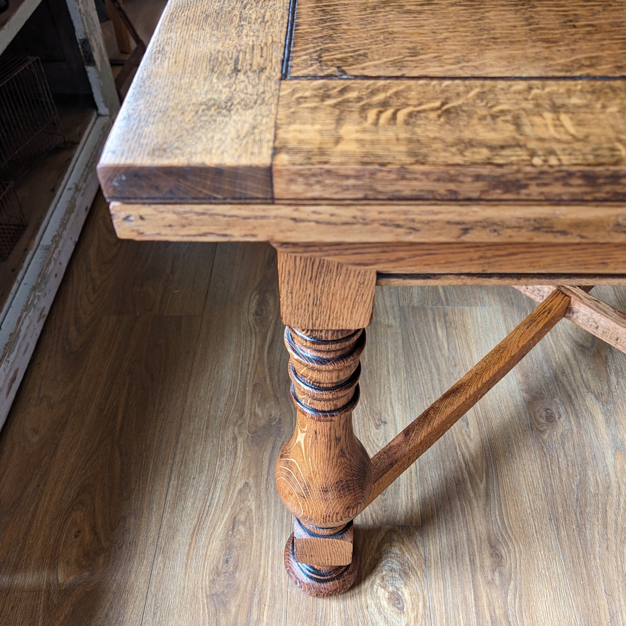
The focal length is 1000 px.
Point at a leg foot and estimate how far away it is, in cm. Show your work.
Pixel: (319, 575)
Opposite edges: (284, 566), (353, 581)
Size in pixels = sqrt((353 - 284)^2 + (581 - 566)^2) = 71 px
Actual size: about 9.5 cm
Depth = focal length * actual size / size in pixels = 1000 * 9.5 / 71 = 133.8 cm
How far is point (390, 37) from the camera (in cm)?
103.9
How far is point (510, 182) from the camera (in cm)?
90.7
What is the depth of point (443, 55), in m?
1.016
